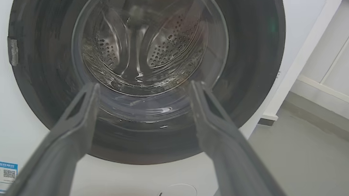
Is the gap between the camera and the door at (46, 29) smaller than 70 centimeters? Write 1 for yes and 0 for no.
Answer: 1
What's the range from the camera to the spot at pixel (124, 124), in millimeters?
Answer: 502 millimeters.
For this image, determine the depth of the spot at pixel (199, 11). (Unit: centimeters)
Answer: 43 centimeters.
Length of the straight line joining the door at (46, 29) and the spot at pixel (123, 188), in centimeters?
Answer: 45 centimeters.
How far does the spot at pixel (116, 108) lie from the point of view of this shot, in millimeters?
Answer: 511 millimeters.
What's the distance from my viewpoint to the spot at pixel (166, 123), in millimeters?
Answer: 525 millimeters.
